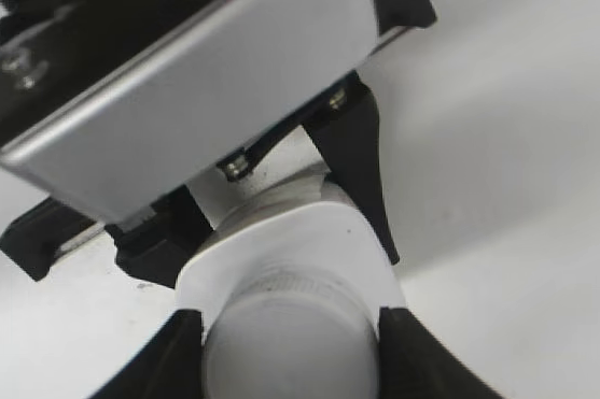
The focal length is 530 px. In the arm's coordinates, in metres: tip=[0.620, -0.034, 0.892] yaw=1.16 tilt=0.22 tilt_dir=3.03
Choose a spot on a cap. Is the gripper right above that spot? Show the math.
Cap: pixel (289, 376)
Going straight down, the gripper lands at: (292, 349)
Error right in the picture ≈ 0.000 m
Error up in the picture ≈ 0.000 m
Picture right, in the arm's axes = (cos(yaw), sin(yaw)) = (cos(1.16), sin(1.16)) = (0.399, 0.917)
Picture up, in the arm's axes = (-sin(yaw), cos(yaw)) = (-0.917, 0.399)
Move = error right · picture right + error up · picture up = 0.000 · (0.399, 0.917) + 0.000 · (-0.917, 0.399) = (0.000, 0.000) m
New position = tip + move = (0.620, -0.034) + (0.000, 0.000) = (0.620, -0.034) m
Length of the move = √(0.000² + 0.000²) = 0.000 m
Lined up (within 0.02 m)? 0.000 < 0.02, so yes
